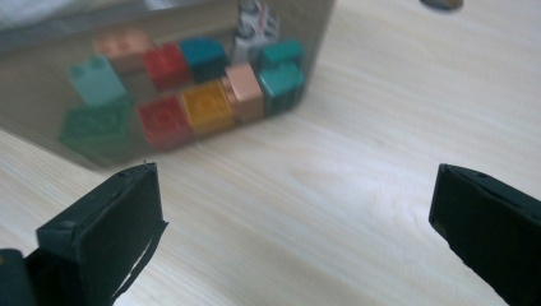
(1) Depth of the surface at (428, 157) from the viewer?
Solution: About 22.0 centimetres.
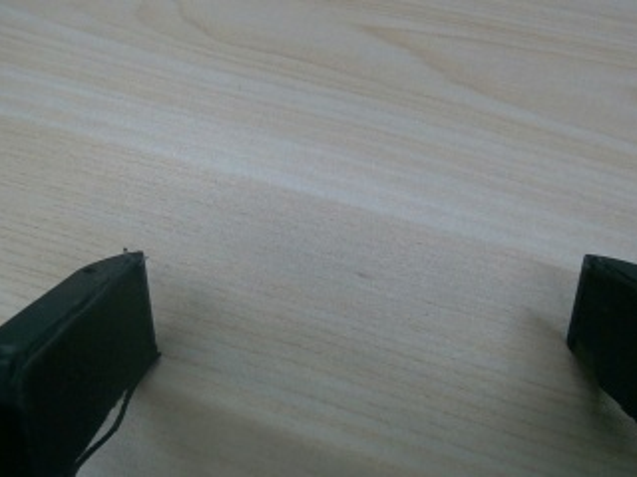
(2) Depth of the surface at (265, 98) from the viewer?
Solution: About 13.2 centimetres.
